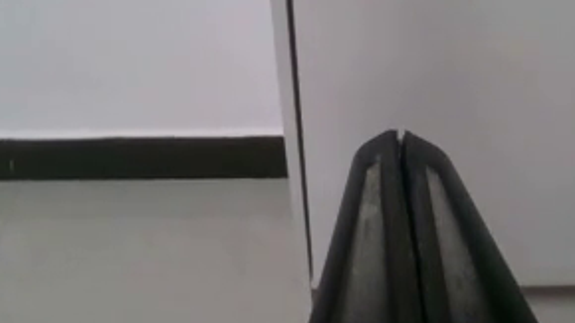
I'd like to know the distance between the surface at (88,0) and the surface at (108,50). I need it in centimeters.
About 4.7 centimeters.
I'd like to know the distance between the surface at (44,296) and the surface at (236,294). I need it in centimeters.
About 17.2 centimeters.
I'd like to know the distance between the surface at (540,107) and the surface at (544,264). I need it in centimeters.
About 14.5 centimeters.
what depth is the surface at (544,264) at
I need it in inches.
About 16.7 inches.
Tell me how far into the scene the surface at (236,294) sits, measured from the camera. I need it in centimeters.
About 57.4 centimeters.
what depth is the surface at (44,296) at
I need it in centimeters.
About 58.9 centimeters.
